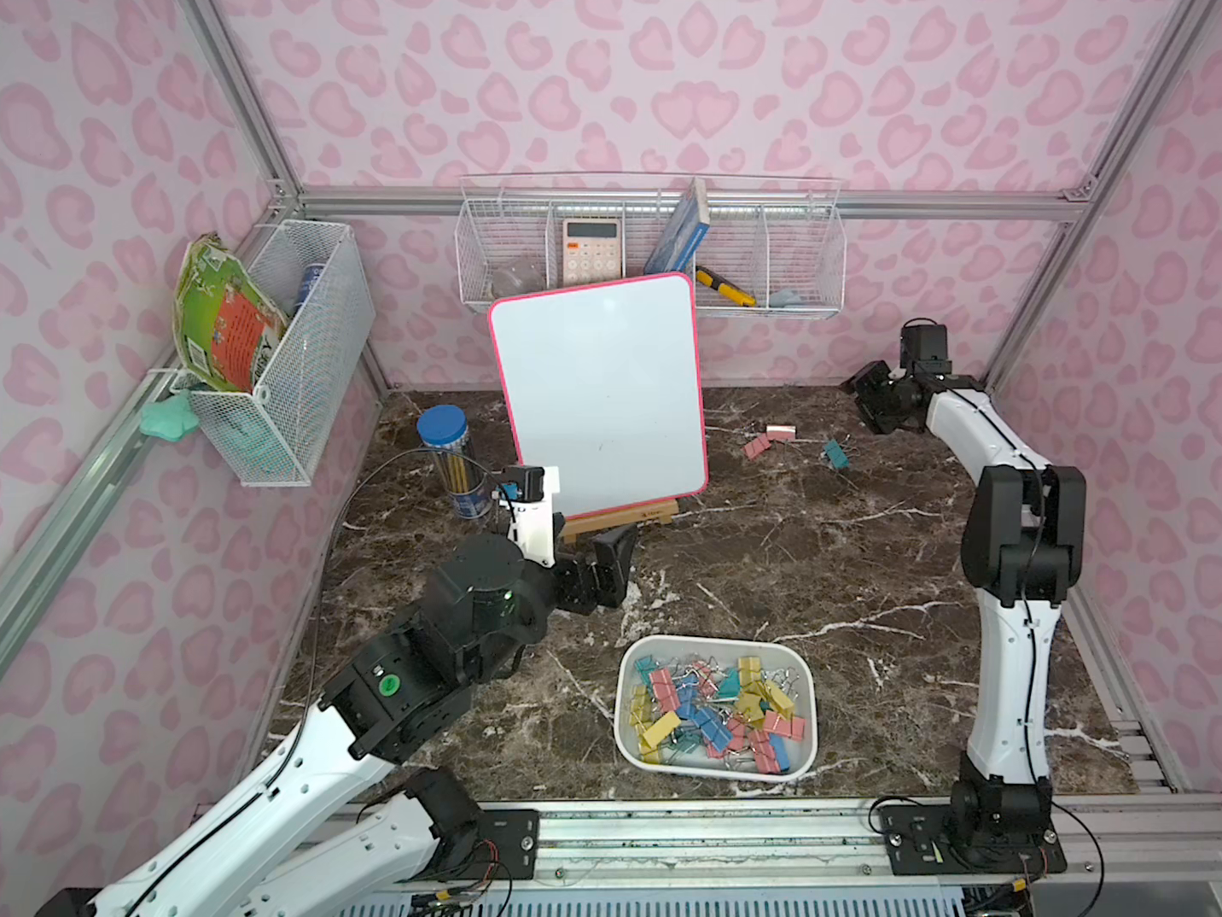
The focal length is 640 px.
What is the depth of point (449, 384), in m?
1.274
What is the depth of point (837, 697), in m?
0.859
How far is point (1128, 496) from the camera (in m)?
0.932
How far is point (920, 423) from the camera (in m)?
0.823
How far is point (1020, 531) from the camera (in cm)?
62.0
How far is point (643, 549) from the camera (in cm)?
100.9
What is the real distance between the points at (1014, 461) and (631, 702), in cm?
55.2
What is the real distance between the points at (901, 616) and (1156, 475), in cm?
39.9
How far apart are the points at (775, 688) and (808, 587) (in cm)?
19.0
